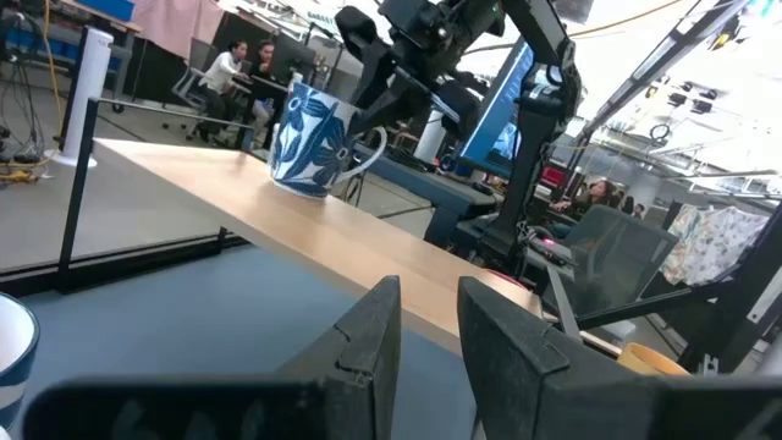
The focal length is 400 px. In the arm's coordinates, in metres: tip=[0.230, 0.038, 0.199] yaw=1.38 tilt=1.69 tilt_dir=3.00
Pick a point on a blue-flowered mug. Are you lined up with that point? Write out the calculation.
Blue-flowered mug: pixel (313, 144)
Spot straight below the gripper: below the picture
Gap right in the picture ≈ -0.102 m
Gap up in the picture ≈ 0.327 m
Picture right, in the arm's axes = (cos(yaw), sin(yaw)) = (cos(1.38), sin(1.38)) = (0.190, 0.982)
Picture up, in the arm's axes = (-sin(yaw), cos(yaw)) = (-0.982, 0.190)
Move = gap right × picture right + gap up × picture up = -0.102 × (0.190, 0.982) + 0.327 × (-0.982, 0.190) = (-0.340, -0.038) m
New position = tip + move = (0.230, 0.038) + (-0.340, -0.038) = (-0.110, 0.000) m
Length of the move = √((-0.340)² + (-0.038)²) = 0.342 m
Lined up (within 0.02 m)? 0.342 ≥ 0.02, so no
